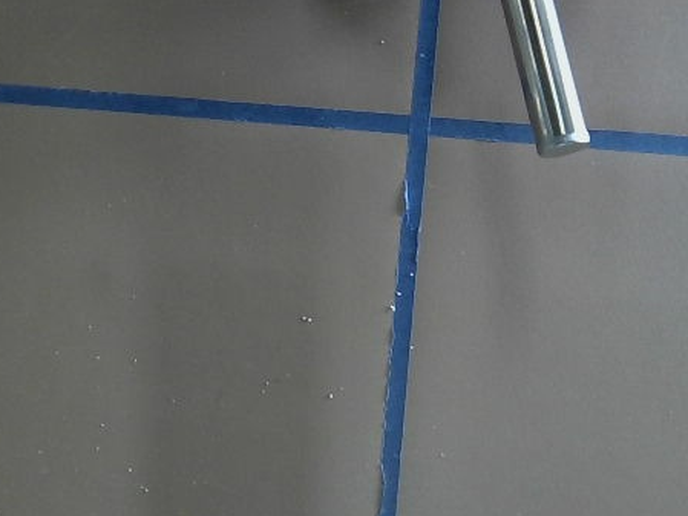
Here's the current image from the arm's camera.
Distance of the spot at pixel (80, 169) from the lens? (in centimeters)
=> 38.0
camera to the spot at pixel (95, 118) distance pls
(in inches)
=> 14.9
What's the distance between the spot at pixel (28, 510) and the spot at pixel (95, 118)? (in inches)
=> 8.3
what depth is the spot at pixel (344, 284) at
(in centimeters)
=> 36.8
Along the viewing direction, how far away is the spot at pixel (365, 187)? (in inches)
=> 14.4
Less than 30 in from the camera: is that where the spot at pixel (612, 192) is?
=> yes
